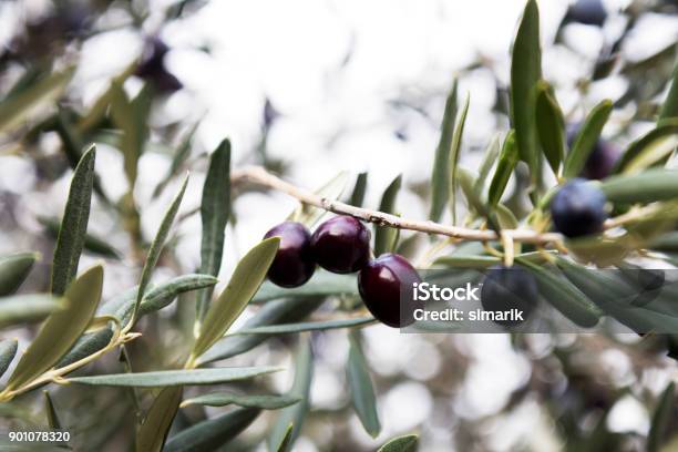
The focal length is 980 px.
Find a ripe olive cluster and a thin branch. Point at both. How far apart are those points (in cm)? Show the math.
Ripe olive cluster: pixel (343, 259), depth: about 26.9 cm
Thin branch: pixel (380, 216), depth: about 25.3 cm
Offset in the image plane: about 1.5 cm
Depth offset = 26.9 - 25.3 = 1.6 cm
Distance = sqrt(offset in the image plane^2 + depth offset^2) = sqrt(1.5^2 + 1.6^2) = 2.2 cm
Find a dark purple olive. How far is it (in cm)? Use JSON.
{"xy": [390, 289], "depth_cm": 26.1}
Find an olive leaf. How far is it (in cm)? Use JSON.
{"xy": [174, 378], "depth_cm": 23.5}
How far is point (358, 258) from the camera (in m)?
0.271
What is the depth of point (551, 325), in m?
0.316
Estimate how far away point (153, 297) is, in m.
0.243
